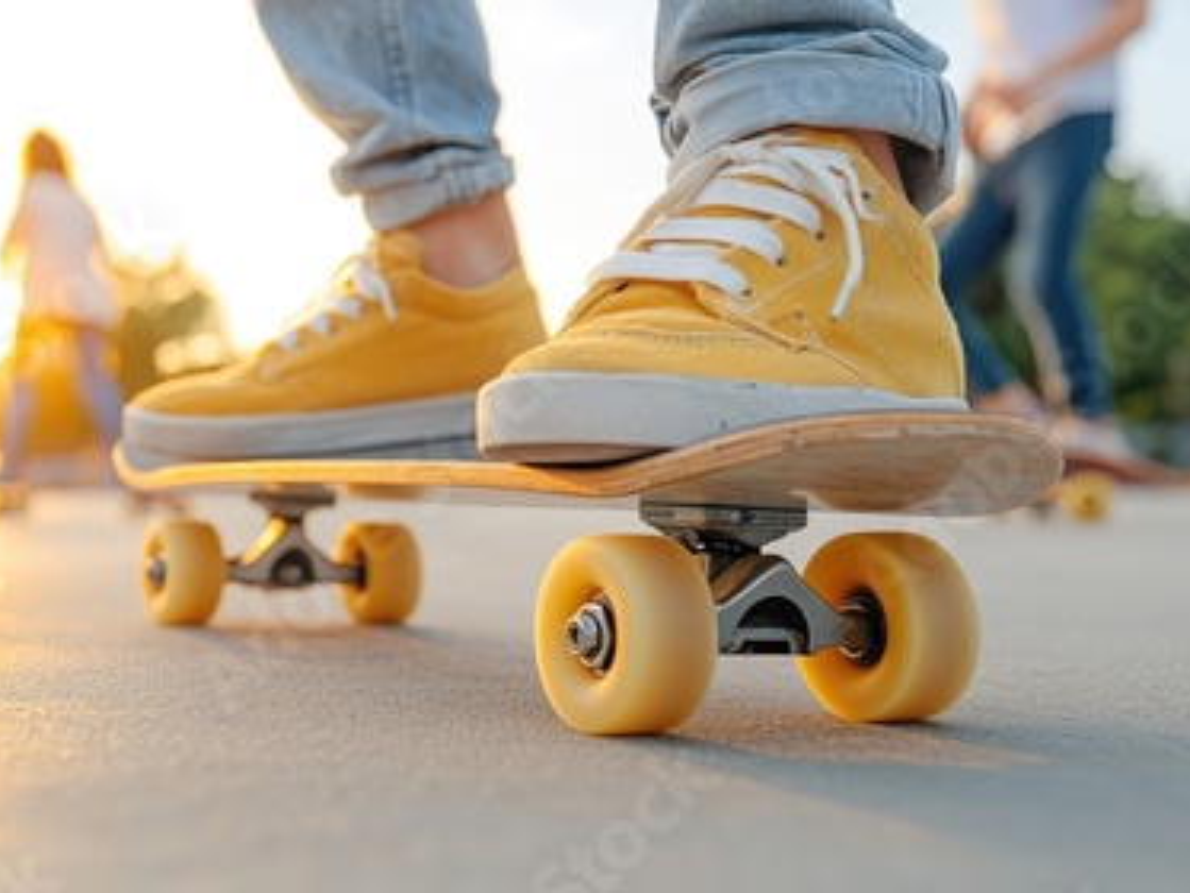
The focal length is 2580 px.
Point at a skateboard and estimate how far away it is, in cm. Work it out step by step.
Pixel: (671, 569)
Opposite edges: (141, 556), (1035, 499)
Apparent size = sqrt((1035 - 141)^2 + (556 - 499)^2) = 896 px
Real size: about 30.9 cm
Distance from the camera = focal length * real size / apparent size = 2580 * 30.9 / 896 = 89.0 cm
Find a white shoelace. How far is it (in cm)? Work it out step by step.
Pixel: (751, 192)
Opposite edges: (591, 272), (859, 180)
Apparent size = sqrt((859 - 591)^2 + (272 - 180)^2) = 283 px
Real size: about 10.1 cm
Distance from the camera = focal length * real size / apparent size = 2580 * 10.1 / 283 = 92.1 cm
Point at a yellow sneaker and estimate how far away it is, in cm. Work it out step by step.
Pixel: (741, 310)
Opposite edges: (480, 419), (926, 234)
Apparent size = sqrt((926 - 480)^2 + (419 - 234)^2) = 483 px
Real size: about 16.9 cm
Distance from the camera = focal length * real size / apparent size = 2580 * 16.9 / 483 = 90.3 cm
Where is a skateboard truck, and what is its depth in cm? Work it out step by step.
Pixel: (760, 585)
Opposite edges: (642, 518), (878, 652)
Apparent size = sqrt((878 - 642)^2 + (652 - 518)^2) = 271 px
Real size: about 9.4 cm
Distance from the camera = focal length * real size / apparent size = 2580 * 9.4 / 271 = 89.5 cm
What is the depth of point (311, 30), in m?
1.17
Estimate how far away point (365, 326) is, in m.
1.15
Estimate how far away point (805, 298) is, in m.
0.90
